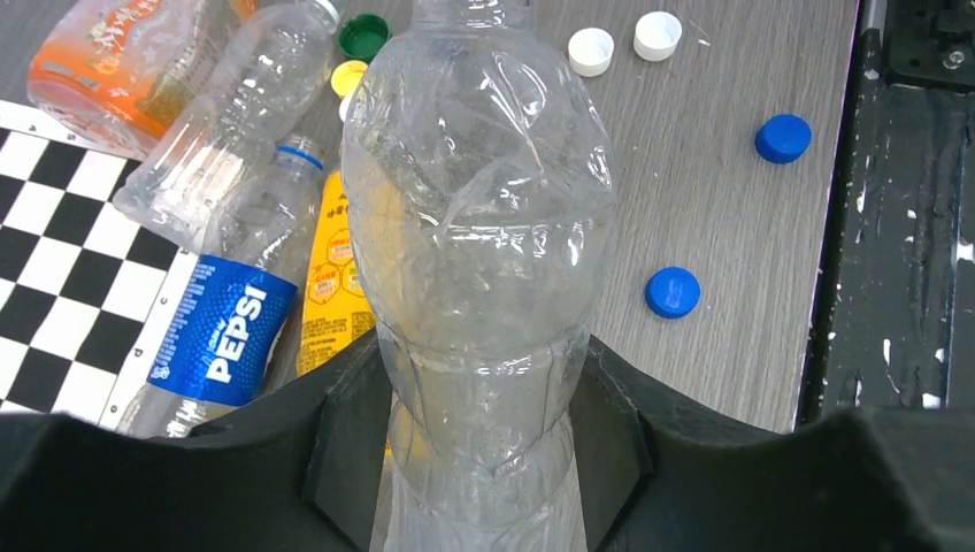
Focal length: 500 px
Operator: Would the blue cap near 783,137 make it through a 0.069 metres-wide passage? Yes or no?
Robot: yes
